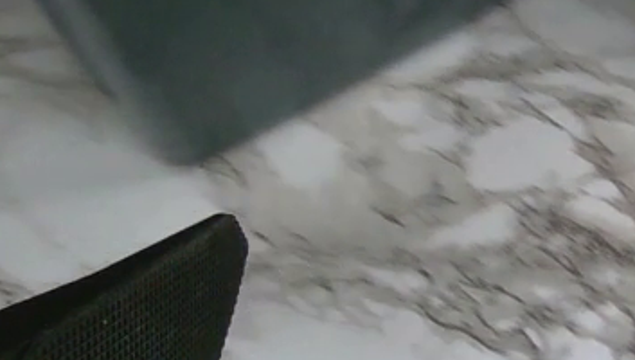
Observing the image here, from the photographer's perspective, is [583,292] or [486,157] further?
[486,157]

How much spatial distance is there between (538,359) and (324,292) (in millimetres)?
91

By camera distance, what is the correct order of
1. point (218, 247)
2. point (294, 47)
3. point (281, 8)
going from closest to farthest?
point (218, 247)
point (281, 8)
point (294, 47)

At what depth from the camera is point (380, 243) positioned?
1.104 ft

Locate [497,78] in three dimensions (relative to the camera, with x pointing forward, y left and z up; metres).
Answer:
(0.373, -0.088, 0.050)

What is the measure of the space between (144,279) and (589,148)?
27.8cm

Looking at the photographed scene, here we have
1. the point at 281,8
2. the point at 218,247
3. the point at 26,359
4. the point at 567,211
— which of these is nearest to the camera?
the point at 26,359

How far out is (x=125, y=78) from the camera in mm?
279

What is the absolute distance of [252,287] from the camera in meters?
0.33

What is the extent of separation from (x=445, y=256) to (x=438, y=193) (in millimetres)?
30

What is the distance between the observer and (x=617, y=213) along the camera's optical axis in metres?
0.33

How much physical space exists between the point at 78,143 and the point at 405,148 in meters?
0.14

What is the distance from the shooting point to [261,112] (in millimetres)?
346

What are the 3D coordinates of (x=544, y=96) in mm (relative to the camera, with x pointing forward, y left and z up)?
(366, -110, 40)

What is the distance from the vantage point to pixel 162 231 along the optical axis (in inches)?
13.63

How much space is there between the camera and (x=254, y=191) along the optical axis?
1.157 feet

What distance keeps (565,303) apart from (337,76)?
141 millimetres

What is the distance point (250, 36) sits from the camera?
0.945 feet

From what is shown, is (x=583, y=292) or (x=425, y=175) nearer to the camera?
(x=583, y=292)

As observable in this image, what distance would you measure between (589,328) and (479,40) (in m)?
0.15

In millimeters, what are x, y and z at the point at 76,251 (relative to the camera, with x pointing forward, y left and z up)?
(345, 93, -28)

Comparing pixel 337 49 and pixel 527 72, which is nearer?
pixel 337 49

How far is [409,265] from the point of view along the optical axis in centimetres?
33.1
